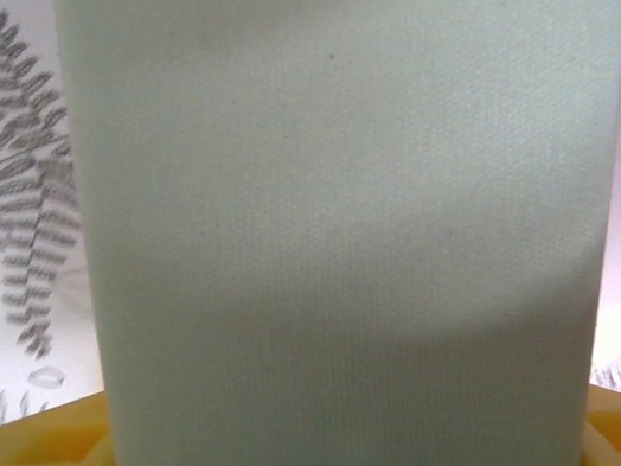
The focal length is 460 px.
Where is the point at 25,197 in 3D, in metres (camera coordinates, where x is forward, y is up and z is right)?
(0.118, 0.009, -0.071)

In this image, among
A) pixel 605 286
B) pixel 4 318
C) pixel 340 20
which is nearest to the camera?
pixel 340 20

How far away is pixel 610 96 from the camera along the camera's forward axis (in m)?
0.049

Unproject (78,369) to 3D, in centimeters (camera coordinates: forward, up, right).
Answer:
(12.7, -3.6, -6.2)

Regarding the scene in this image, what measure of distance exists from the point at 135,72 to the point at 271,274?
27mm

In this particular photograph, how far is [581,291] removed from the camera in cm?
5.4

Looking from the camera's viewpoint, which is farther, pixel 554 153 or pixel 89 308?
pixel 89 308

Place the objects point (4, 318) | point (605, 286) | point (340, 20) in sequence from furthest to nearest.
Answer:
point (4, 318) > point (605, 286) > point (340, 20)

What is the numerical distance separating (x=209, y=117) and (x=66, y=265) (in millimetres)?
89

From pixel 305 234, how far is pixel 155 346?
23 mm

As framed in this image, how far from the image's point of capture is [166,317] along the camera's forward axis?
2.16 inches

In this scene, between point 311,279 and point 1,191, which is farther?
point 1,191

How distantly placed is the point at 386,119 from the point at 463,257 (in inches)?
0.71

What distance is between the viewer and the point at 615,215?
101 millimetres

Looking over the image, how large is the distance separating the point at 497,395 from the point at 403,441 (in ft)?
0.042

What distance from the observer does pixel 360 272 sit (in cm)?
5.2

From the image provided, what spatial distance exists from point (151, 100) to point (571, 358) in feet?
0.192

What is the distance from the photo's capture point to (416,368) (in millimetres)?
54

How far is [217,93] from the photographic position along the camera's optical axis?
50 mm

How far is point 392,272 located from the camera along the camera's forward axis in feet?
0.171

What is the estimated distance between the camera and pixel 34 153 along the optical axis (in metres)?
0.115

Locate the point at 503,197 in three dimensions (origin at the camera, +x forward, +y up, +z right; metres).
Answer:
(0.051, 0.004, 0.022)

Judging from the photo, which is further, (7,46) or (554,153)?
(7,46)
